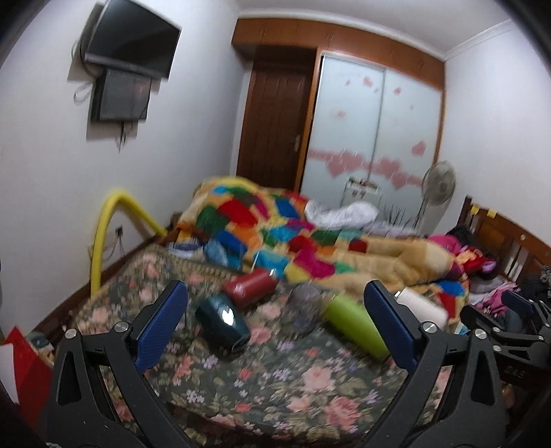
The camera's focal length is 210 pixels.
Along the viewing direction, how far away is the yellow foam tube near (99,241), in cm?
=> Depth: 85.8cm.
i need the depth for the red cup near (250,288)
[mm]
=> Its depth is about 392mm.
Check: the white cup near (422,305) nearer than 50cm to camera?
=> Yes.
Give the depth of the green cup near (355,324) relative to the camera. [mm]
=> Somewhere near 328mm.
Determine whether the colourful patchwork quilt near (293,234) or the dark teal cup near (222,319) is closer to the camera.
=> The dark teal cup sits closer.
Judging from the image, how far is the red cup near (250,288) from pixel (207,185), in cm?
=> approx 79.5cm
